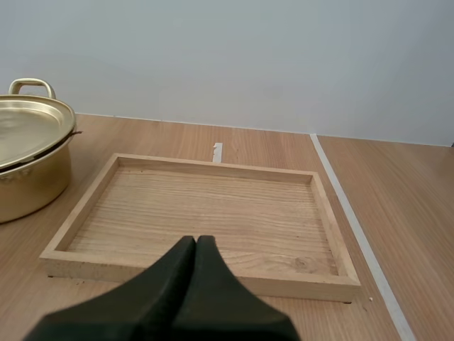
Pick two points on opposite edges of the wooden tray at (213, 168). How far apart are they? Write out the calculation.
True span ≈ 26.0 cm
Opposite edges: (70, 213), (343, 238)
Apparent span = √((343 - 70)² + (238 - 213)²) = 274 px
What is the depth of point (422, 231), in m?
0.31
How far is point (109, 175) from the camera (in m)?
0.32
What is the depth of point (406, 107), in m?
0.46
